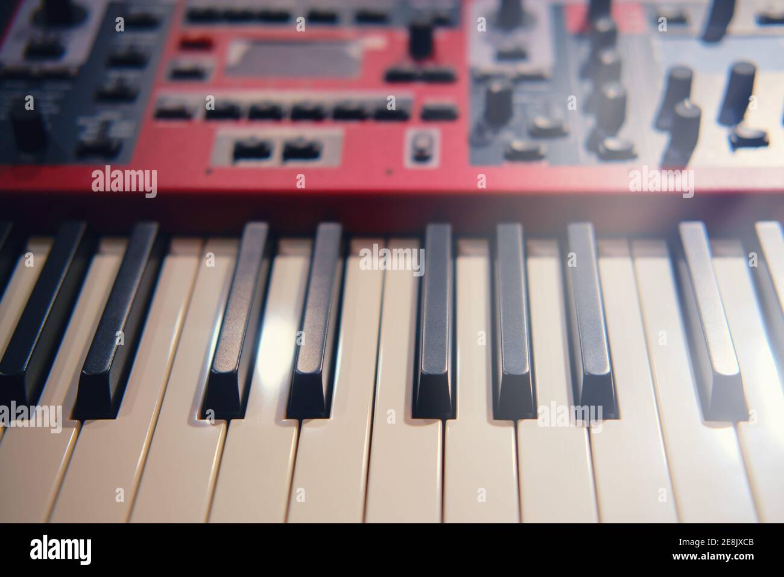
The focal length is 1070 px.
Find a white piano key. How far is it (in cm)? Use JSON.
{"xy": [182, 406], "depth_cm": 37.2}
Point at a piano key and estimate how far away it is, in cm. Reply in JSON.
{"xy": [349, 415], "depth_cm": 36.6}
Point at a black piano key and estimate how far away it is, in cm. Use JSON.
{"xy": [710, 329], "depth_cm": 37.0}
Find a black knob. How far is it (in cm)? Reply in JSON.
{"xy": [737, 93], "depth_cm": 41.1}
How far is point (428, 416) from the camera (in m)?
0.364
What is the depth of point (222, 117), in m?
0.430
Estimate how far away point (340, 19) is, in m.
0.467
